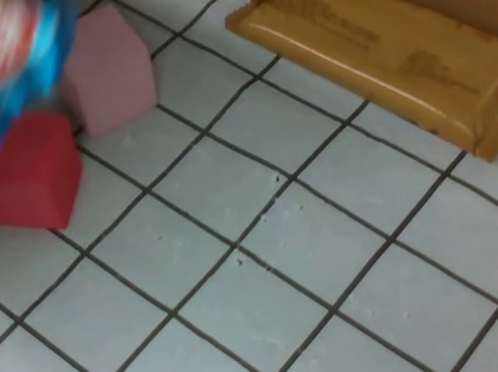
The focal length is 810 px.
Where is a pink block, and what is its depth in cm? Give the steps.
Location: (109, 63)
Endpoints: (77, 29), (136, 118)
Span in the image = √((136 − 77)² + (118 − 29)²) = 107 px
Real span ≈ 4.6 cm
Depth = focal length × real span ÷ span in the image = 810 × 4.6 ÷ 107 = 34.8 cm
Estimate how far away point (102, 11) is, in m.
0.358
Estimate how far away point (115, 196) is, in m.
0.351
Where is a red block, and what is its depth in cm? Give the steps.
Location: (27, 171)
Endpoints: (19, 226), (30, 113)
Span in the image = √((30 − 19)² + (226 − 113)²) = 114 px
Real span ≈ 4.8 cm
Depth = focal length × real span ÷ span in the image = 810 × 4.8 ÷ 114 = 34.1 cm
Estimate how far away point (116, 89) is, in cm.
35.1
